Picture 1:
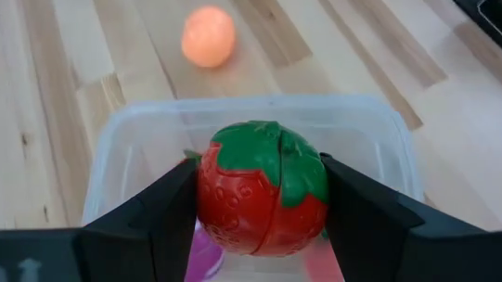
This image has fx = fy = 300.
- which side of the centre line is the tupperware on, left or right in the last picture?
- left
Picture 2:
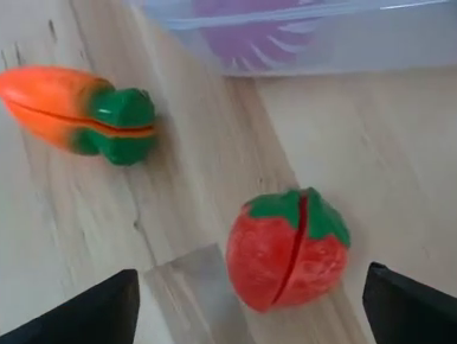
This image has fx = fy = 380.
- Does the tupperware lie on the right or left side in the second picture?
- right
